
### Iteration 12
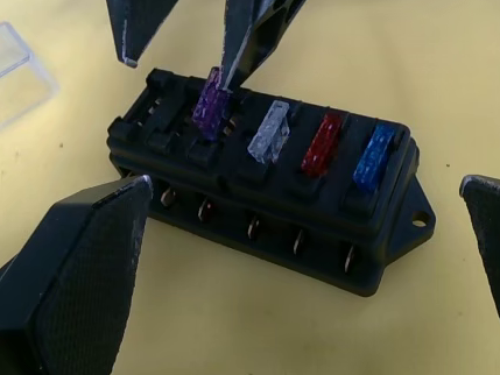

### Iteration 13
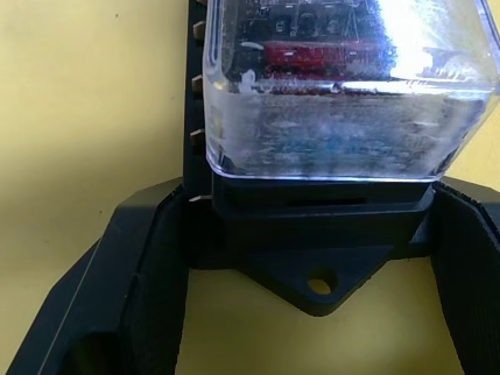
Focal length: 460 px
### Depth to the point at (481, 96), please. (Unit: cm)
6.0

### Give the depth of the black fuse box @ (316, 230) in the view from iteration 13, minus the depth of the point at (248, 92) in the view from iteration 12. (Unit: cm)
-6.7

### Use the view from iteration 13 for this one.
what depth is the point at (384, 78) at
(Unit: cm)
6.0

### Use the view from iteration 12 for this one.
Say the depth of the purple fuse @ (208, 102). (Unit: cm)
13.9

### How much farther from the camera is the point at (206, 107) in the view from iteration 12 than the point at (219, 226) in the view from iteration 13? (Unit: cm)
5.7

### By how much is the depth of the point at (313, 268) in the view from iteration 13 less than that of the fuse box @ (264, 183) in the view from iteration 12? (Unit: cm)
4.7

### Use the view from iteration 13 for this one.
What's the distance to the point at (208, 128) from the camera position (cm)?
6.9

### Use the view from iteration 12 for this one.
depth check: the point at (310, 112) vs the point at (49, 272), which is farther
point at (310, 112)

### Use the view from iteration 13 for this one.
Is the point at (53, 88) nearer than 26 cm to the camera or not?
yes

